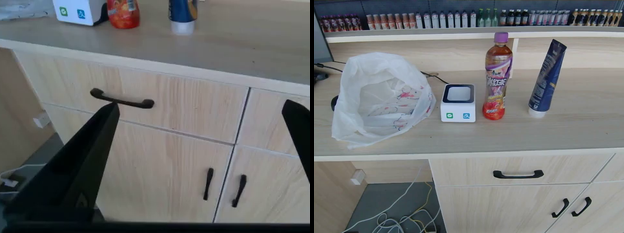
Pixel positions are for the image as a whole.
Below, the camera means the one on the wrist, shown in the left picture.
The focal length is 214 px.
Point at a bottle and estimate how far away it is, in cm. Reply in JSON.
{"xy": [124, 13], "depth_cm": 42.8}
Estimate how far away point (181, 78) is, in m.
0.357
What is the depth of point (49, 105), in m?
0.477
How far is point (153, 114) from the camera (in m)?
0.423
